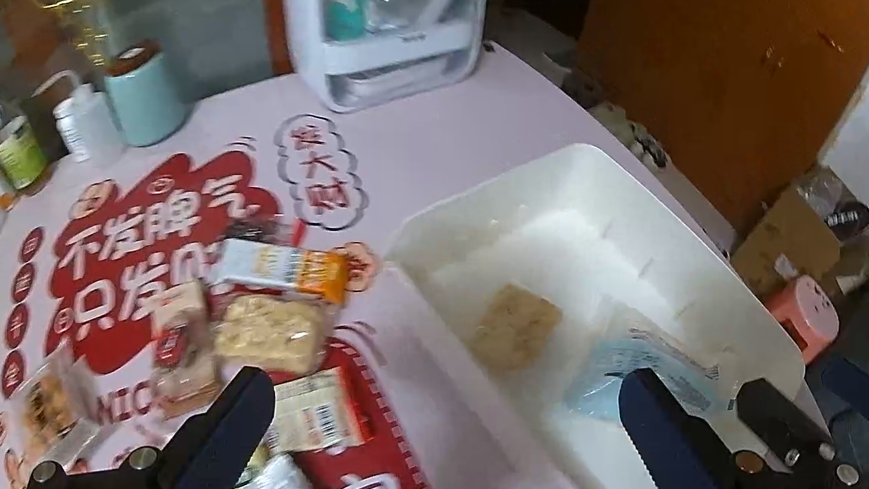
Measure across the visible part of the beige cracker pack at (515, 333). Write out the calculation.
Actual size ≈ 5.6 cm
Endpoints: (484, 313), (543, 351)
Apparent size = √((543 - 484)² + (351 - 313)²) = 70 px
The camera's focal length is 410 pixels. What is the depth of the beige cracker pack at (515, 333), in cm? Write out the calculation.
Distance from the camera = focal length × actual size / apparent size = 410 × 5.6 / 70 = 32.8 cm
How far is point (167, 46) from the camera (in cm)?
47.9
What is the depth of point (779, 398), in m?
0.09
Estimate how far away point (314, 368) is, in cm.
29.8
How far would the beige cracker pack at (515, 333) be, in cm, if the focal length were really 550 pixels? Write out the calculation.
Distance from the camera = focal length × actual size / apparent size = 550 × 5.6 / 70 = 44.0 cm
